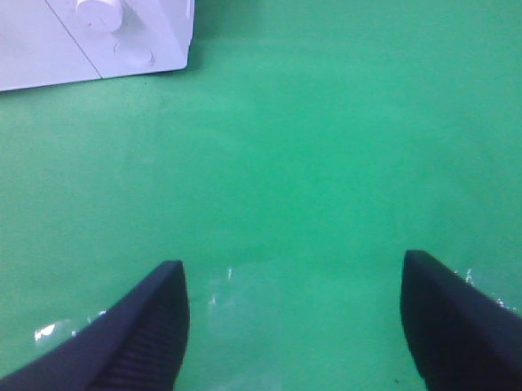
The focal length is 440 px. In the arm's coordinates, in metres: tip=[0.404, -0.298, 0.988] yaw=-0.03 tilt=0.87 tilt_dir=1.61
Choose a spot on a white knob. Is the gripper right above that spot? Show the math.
White knob: pixel (99, 10)
Spot straight below the gripper: (301, 369)
Offset right in the picture ≈ -0.158 m
Offset up in the picture ≈ 0.263 m
Picture right, in the arm's axes = (cos(yaw), sin(yaw)) = (cos(-0.03), sin(-0.03)) = (1.000, -0.030)
Picture up, in the arm's axes = (-sin(yaw), cos(yaw)) = (0.030, 1.000)
Move = offset right · picture right + offset up · picture up = -0.158 · (1.000, -0.030) + 0.263 · (0.030, 1.000) = (-0.150, 0.268) m
Target = tip + move = (0.404, -0.298) + (-0.150, 0.268) = (0.254, -0.030) m
Length of the move = √((-0.150)² + 0.268²) = 0.307 m
Lined up (within 0.02 m)? 0.307 ≥ 0.02, so no
